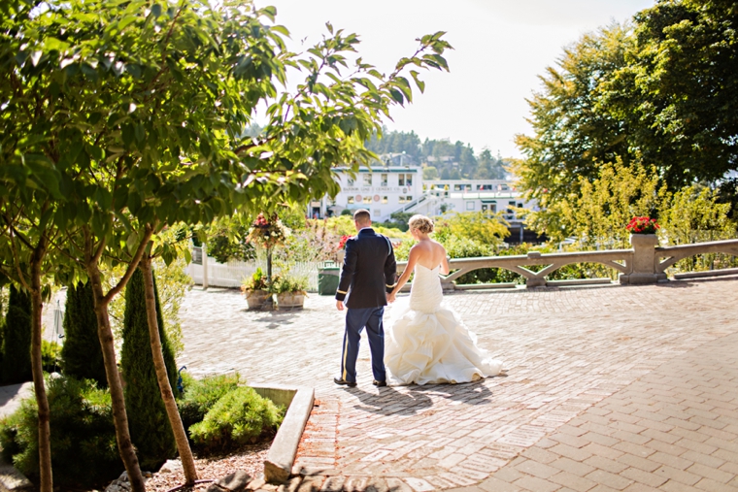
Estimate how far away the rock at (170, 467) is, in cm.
522.3
